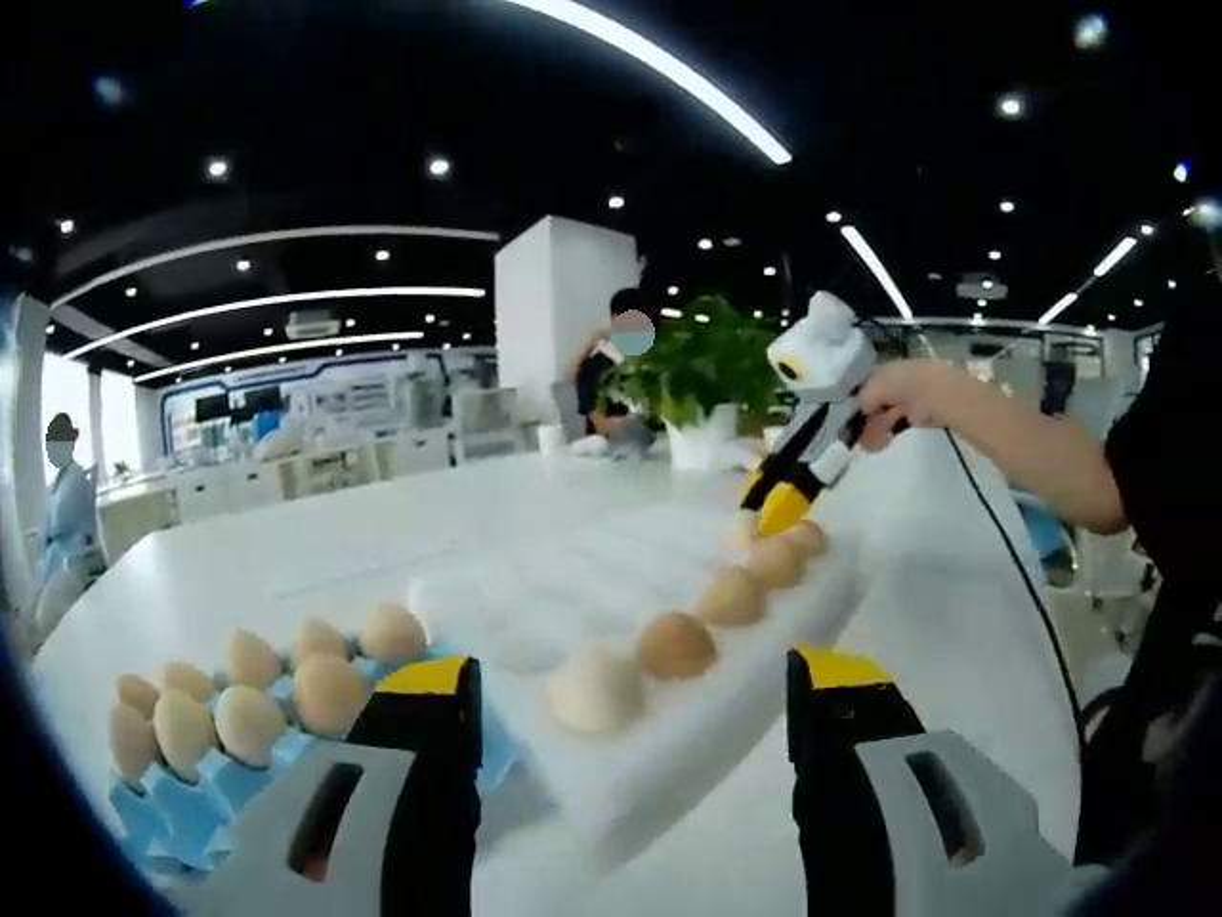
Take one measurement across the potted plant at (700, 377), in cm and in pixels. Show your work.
Physical span ≈ 23.0 cm
Endpoints: (657, 334), (739, 416)
Span in the image = √((739 - 657)² + (416 - 334)²) = 116 px
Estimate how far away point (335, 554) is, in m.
0.413
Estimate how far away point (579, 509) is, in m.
0.586
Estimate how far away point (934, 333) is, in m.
4.112
